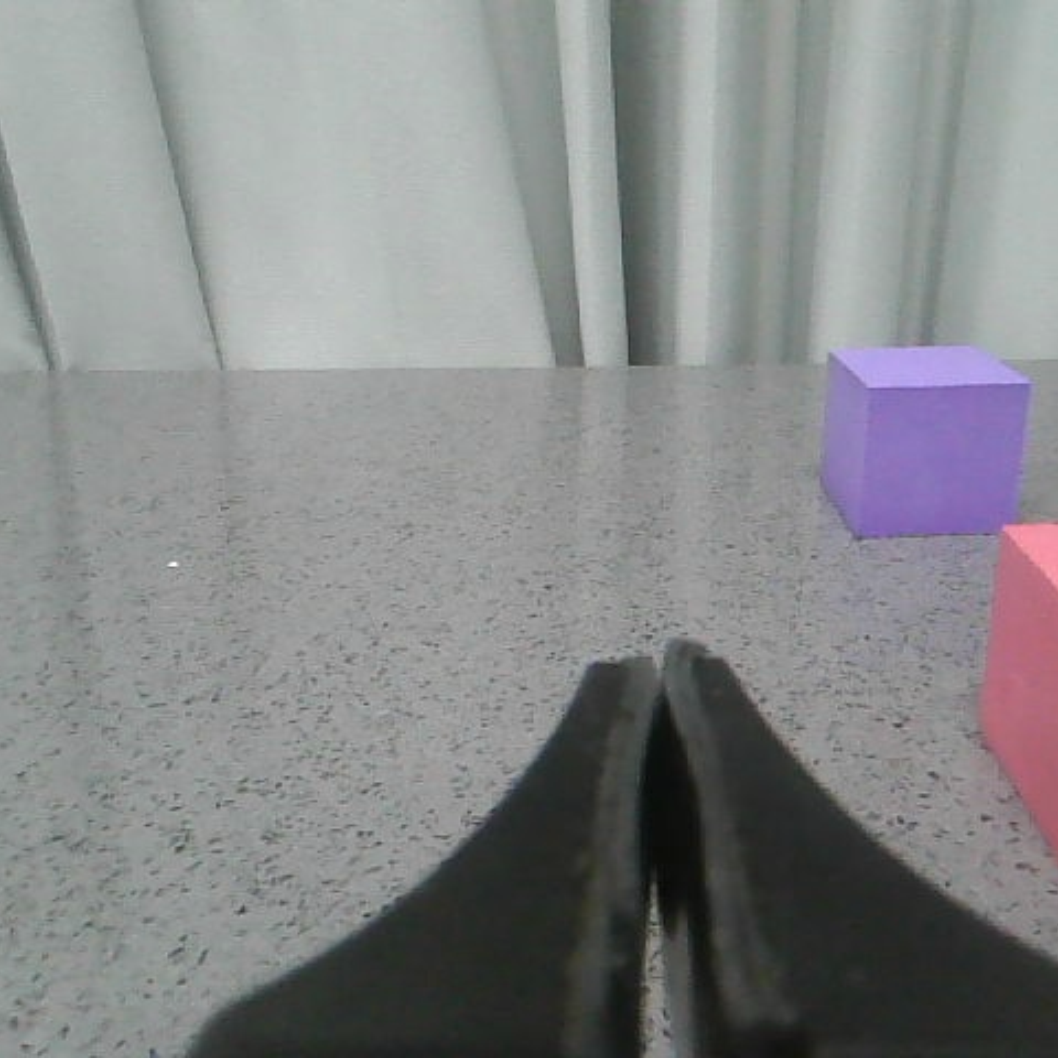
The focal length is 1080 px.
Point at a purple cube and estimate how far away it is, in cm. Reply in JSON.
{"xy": [924, 424], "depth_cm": 39.6}
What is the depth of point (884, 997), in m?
0.061
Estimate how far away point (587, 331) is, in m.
0.663
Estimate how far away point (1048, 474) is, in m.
0.476
